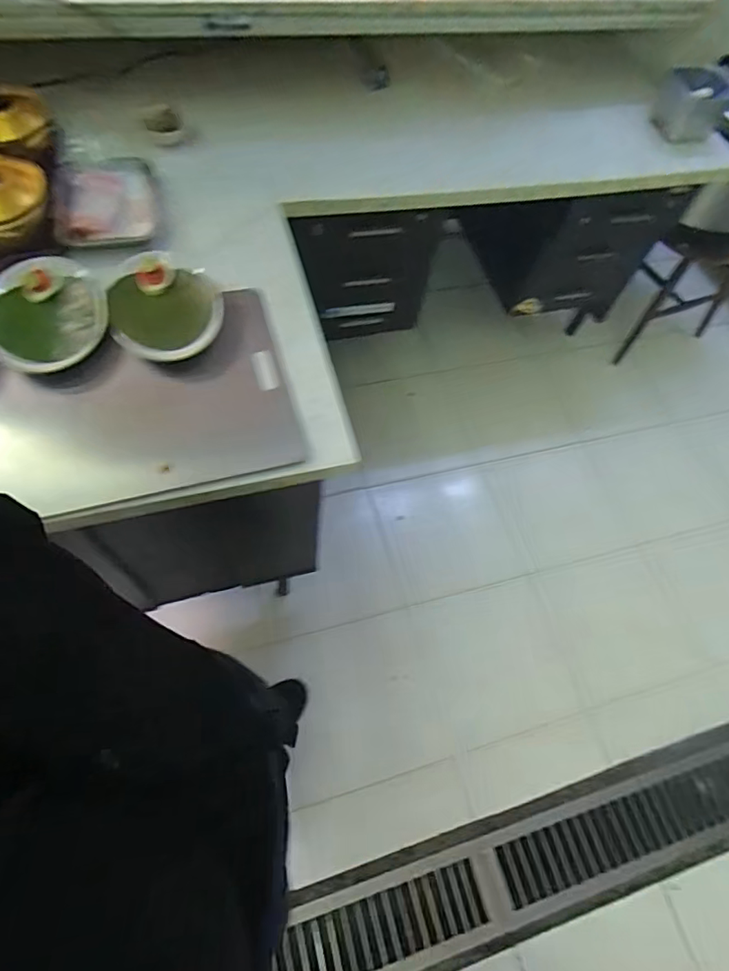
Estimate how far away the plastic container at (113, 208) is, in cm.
105.5
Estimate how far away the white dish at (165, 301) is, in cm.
96.0
